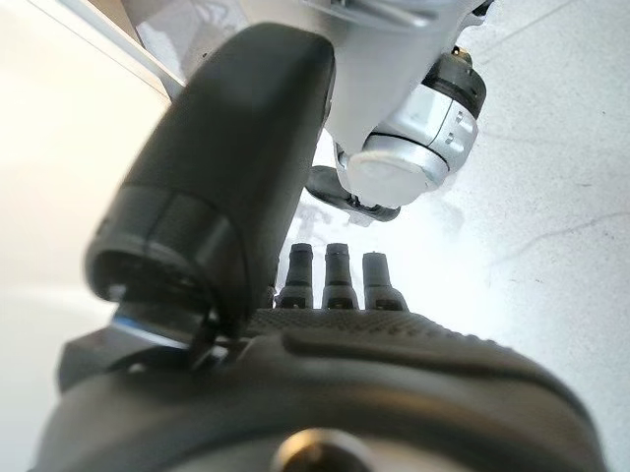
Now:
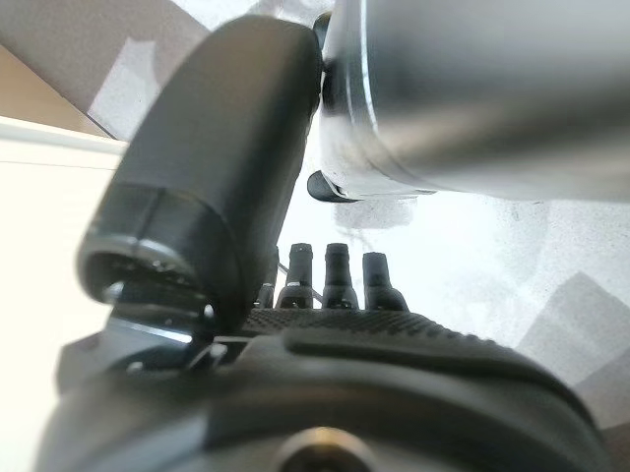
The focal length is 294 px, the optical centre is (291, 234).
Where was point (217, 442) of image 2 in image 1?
on the gripper
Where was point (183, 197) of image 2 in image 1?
moved
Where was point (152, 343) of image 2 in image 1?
moved
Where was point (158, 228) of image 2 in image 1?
moved
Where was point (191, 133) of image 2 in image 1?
moved
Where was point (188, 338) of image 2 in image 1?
moved
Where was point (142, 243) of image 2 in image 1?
moved
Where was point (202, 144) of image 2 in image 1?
moved
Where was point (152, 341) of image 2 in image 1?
moved
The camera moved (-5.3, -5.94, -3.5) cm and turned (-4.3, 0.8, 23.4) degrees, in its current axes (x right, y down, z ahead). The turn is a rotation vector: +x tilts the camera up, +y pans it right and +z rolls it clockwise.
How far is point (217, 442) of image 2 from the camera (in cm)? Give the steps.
Match in image 1: it moves with the camera, so can't triangulate
Depth by eye ≈ 4.2 cm
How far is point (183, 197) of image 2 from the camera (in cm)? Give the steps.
Match in image 1: it moved, so can't triangulate
Depth by eye ≈ 5.3 cm
